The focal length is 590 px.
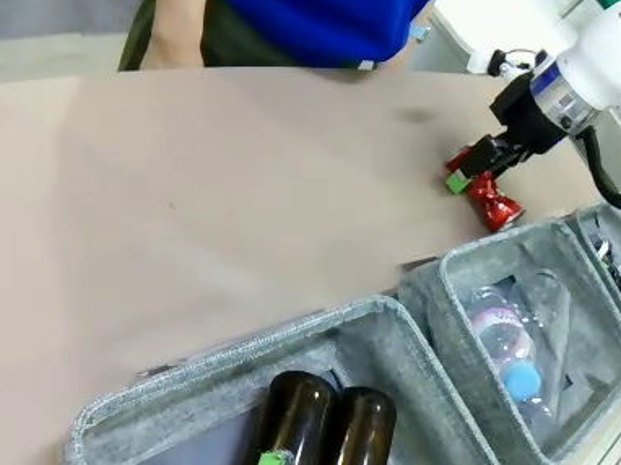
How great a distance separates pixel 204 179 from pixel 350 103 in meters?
0.277

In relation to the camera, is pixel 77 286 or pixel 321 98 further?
pixel 321 98

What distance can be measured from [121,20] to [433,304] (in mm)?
1884

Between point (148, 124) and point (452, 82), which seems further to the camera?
point (452, 82)

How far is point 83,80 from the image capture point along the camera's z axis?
0.554 metres

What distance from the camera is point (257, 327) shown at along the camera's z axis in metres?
0.498

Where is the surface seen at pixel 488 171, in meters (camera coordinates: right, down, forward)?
(0.226, -0.081, 0.730)

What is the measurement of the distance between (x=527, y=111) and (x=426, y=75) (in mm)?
287

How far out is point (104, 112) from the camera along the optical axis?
545 mm

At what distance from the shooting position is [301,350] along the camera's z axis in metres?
0.483

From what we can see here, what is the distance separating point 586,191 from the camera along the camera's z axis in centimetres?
101.3

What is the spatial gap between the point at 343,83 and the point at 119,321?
0.473 meters

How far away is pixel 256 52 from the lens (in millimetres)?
782

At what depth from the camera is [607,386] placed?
0.656 m

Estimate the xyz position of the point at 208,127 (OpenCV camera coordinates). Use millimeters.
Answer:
(-106, -110, 603)

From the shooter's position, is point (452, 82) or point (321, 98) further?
point (452, 82)

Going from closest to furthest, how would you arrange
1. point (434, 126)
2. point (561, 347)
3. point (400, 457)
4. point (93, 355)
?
point (93, 355) → point (400, 457) → point (561, 347) → point (434, 126)

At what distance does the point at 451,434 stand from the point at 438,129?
1.659 ft

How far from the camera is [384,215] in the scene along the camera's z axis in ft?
2.182

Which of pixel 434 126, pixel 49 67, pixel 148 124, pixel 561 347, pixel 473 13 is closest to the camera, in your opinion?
pixel 148 124

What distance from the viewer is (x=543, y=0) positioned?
210.1 cm

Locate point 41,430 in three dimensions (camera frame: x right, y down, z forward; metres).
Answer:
(-0.188, 0.130, 0.361)

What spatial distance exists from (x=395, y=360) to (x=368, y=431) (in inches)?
2.87
